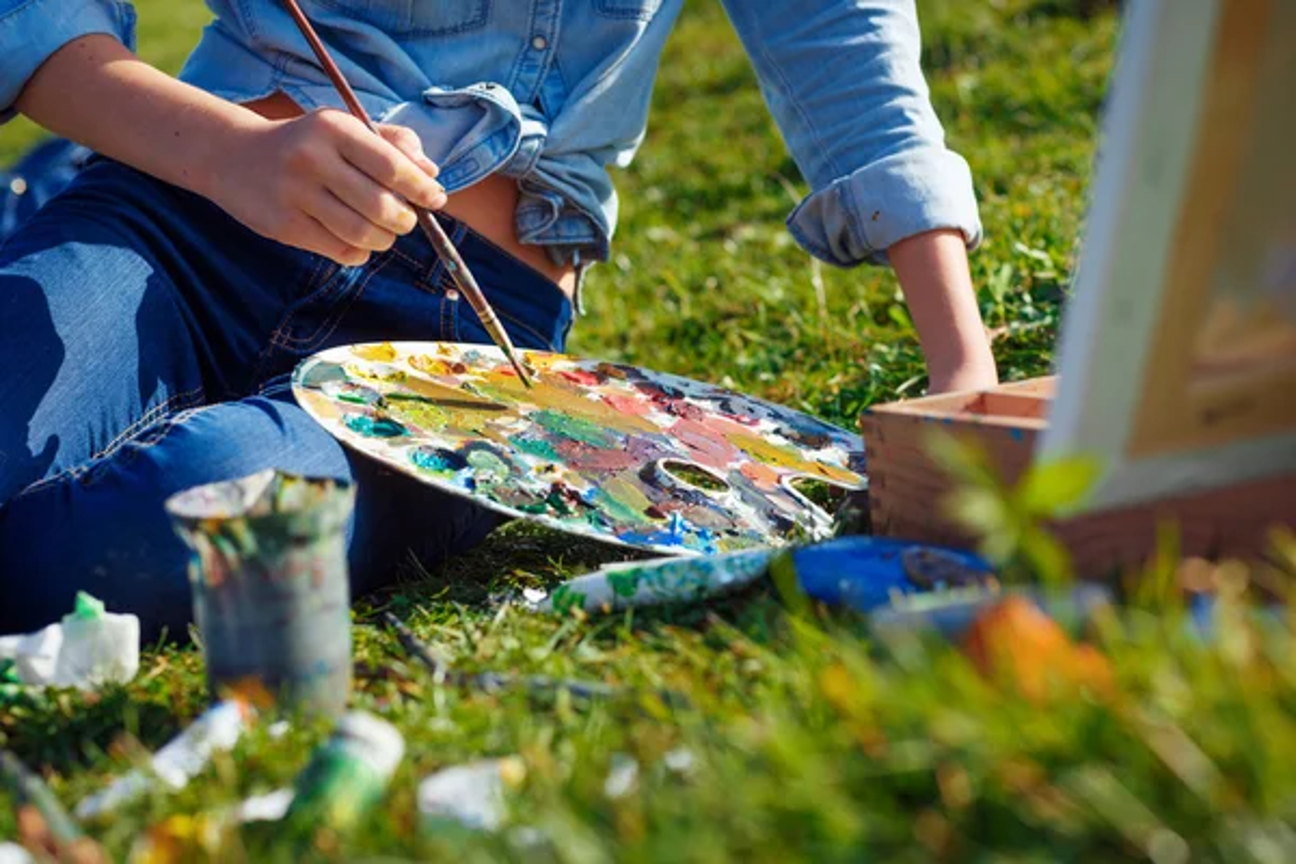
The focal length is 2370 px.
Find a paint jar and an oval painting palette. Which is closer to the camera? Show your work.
Paint jar: at (273, 586), depth ≈ 108.0 cm
Oval painting palette: at (588, 443), depth ≈ 138.9 cm
Compare the depths: 108.0 < 138.9
Answer: paint jar
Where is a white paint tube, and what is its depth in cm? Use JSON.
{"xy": [659, 582], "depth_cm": 120.0}
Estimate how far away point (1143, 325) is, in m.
0.948
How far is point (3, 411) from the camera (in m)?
1.319
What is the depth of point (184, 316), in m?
1.421
